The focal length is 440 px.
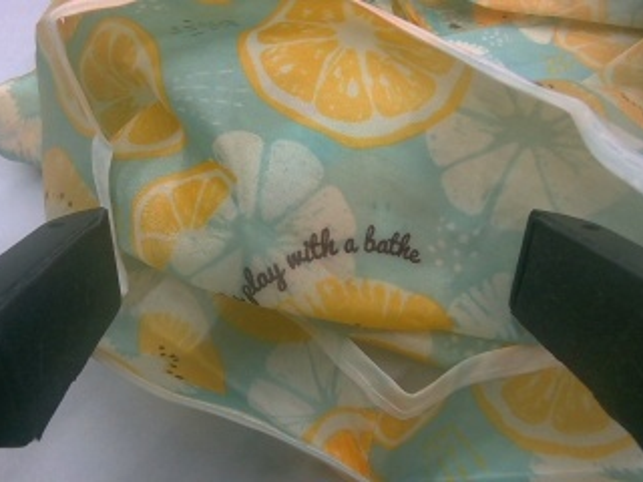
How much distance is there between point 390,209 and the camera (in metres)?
0.095

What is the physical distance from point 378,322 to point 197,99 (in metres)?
0.063

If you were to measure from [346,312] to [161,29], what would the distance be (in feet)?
0.258

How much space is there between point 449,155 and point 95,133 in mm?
85

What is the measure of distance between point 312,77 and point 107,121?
0.055 metres

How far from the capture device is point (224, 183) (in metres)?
0.096

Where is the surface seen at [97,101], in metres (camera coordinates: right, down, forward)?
(-0.058, -0.036, 0.109)

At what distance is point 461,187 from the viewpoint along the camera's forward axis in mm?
99

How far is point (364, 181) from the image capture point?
0.095 meters

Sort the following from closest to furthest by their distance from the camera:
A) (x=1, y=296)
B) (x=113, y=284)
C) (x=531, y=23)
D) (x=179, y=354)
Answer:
(x=1, y=296), (x=113, y=284), (x=179, y=354), (x=531, y=23)

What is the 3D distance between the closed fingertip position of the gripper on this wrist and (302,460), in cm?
5.6

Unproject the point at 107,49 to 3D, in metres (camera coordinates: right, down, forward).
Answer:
(-0.053, -0.047, 0.103)

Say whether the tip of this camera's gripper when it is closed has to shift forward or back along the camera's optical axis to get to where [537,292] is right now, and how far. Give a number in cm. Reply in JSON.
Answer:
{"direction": "back", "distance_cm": 3.0}

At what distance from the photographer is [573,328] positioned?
0.075 m

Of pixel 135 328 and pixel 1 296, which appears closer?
pixel 1 296

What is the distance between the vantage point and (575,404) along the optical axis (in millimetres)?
94

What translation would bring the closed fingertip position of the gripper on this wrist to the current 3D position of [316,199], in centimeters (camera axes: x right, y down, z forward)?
(-0.2, -1.1, -1.9)

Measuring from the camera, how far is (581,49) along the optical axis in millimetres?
159

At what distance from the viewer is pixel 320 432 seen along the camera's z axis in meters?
0.099

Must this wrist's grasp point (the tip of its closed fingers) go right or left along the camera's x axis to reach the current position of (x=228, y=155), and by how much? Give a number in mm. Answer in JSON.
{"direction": "left", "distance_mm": 21}

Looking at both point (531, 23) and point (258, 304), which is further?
point (531, 23)

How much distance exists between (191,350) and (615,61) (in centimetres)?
16.6

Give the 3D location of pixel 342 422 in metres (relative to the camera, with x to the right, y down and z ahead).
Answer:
(0.005, 0.041, 0.099)

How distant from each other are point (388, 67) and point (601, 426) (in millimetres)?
89

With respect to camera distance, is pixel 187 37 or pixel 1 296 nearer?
pixel 1 296

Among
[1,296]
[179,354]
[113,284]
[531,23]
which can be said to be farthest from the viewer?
[531,23]

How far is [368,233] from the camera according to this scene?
9.4cm
